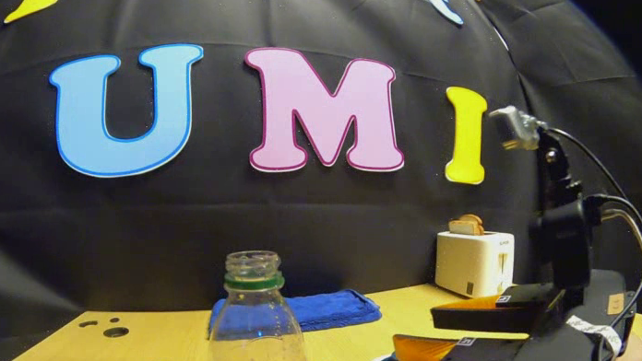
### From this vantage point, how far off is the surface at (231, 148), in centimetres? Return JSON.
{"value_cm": 54.5}

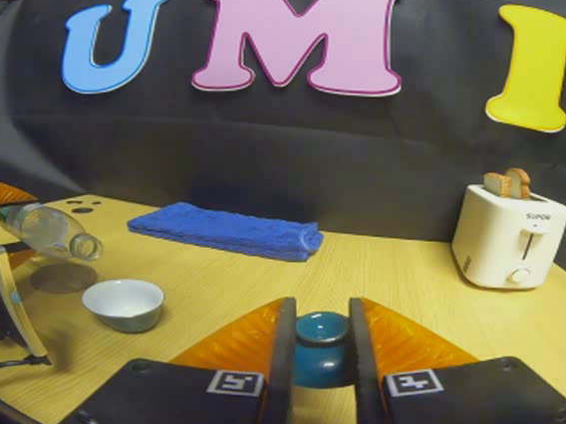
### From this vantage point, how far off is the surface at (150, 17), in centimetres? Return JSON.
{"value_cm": 46.4}

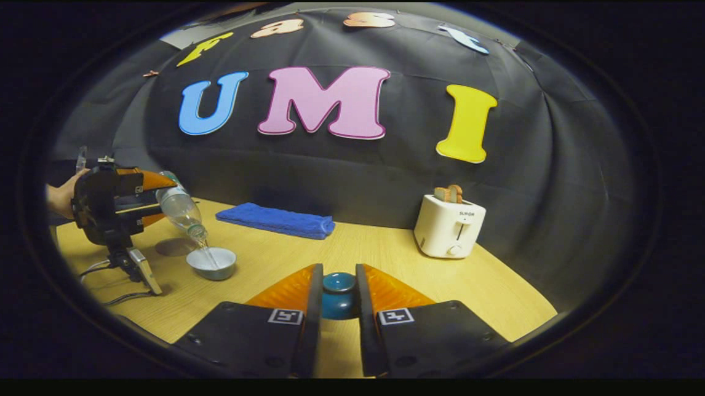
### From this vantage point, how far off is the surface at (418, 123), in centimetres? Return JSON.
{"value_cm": 46.7}

